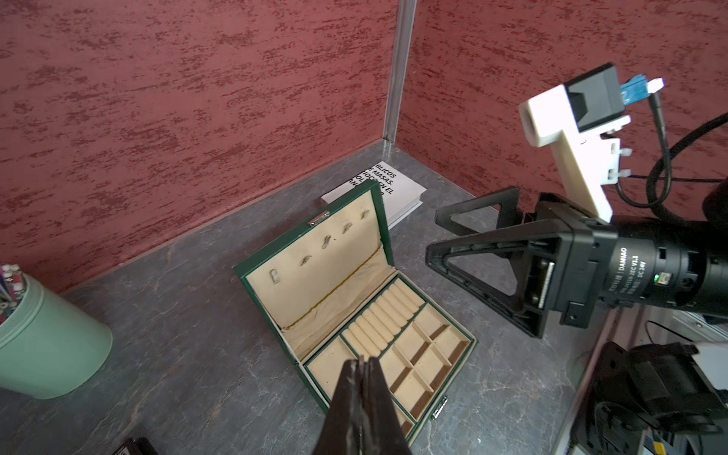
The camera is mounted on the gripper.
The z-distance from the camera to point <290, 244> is 13.4 inches.
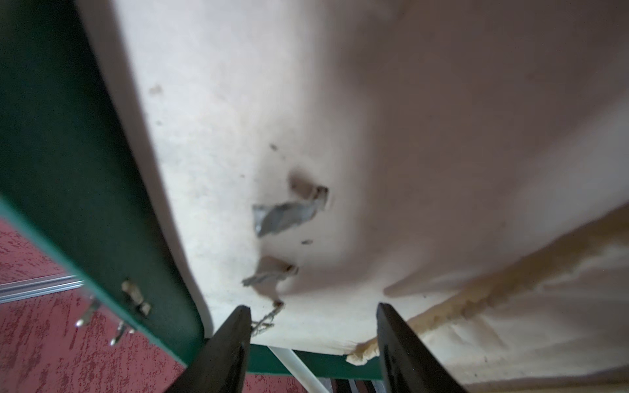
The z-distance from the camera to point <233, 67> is 1.5 inches.
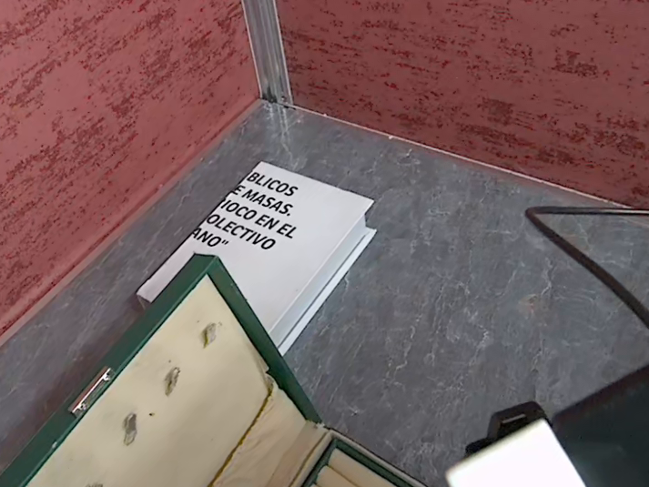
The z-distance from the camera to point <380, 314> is 24.7 inches.
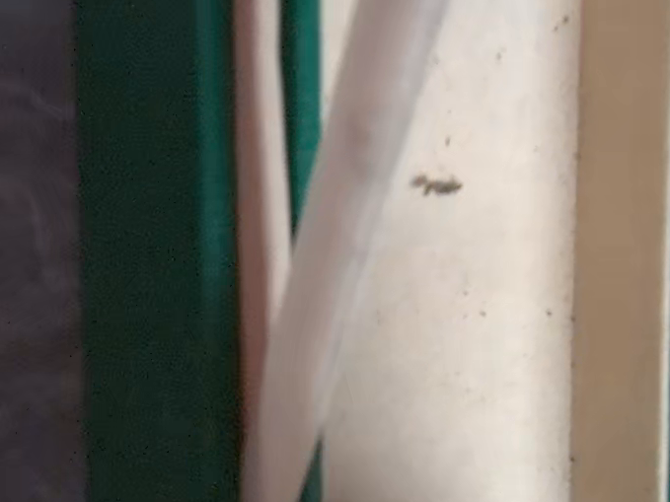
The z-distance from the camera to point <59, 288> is 4.3 inches.
